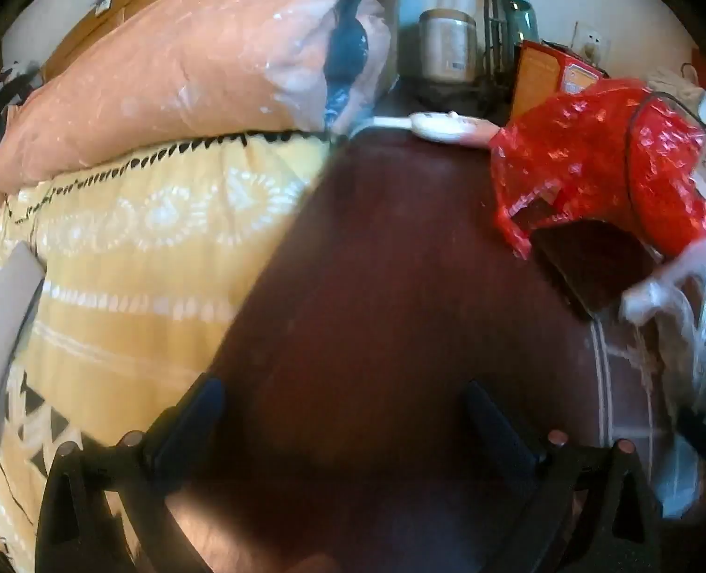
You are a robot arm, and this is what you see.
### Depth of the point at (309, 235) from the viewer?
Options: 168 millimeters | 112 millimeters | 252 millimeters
168 millimeters

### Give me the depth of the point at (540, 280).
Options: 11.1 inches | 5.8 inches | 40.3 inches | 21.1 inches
5.8 inches

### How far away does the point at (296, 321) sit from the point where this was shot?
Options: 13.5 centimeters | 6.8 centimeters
13.5 centimeters

